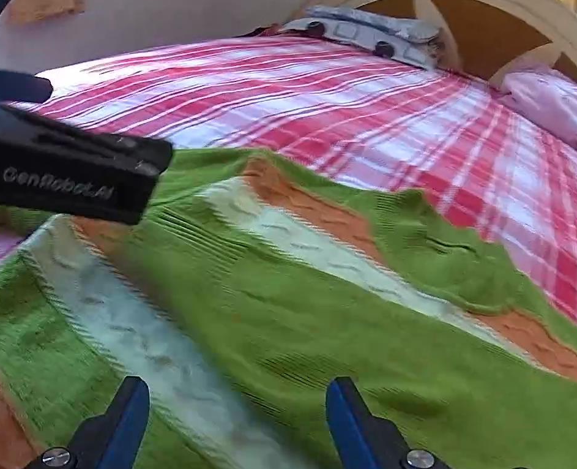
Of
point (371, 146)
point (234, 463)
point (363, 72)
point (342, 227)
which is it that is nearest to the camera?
point (234, 463)

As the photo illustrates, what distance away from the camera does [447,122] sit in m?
0.610

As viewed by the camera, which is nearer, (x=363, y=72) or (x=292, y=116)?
(x=292, y=116)

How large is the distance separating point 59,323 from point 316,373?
0.130 meters

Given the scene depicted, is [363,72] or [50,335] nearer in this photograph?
[50,335]

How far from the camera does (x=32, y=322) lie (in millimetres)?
158

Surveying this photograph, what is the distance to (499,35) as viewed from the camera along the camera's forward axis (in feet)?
3.957

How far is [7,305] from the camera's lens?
0.526 ft

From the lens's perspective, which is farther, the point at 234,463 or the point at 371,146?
the point at 371,146

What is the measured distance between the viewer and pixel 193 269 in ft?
0.662

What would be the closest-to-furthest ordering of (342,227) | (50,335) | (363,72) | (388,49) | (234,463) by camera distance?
(234,463), (50,335), (342,227), (363,72), (388,49)

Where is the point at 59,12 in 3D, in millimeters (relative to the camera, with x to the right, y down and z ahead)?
(-857, -939, 1113)

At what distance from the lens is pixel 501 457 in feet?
0.433

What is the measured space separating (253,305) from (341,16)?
57.55 inches

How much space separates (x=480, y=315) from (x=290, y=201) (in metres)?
0.161

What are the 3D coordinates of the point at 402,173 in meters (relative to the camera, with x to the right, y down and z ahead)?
(0.116, -0.063, 0.366)

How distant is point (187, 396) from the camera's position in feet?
0.464

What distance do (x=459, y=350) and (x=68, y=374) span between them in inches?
7.83

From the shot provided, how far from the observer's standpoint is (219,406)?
140 mm

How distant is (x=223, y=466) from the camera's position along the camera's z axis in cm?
11.9

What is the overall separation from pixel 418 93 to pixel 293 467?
2.668 feet

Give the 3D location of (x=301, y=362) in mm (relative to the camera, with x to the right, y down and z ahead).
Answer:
(7, 57, 164)

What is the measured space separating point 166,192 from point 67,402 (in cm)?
17.7
